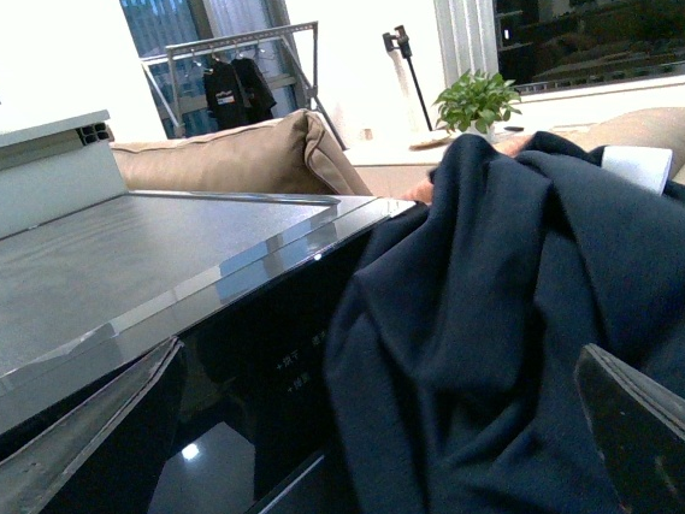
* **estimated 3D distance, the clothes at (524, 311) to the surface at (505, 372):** 2.4 centimeters
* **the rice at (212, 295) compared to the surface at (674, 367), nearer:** No rice visible
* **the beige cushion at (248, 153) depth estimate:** 70.0 centimeters
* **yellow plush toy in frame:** No
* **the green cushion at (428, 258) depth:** No green cushion visible
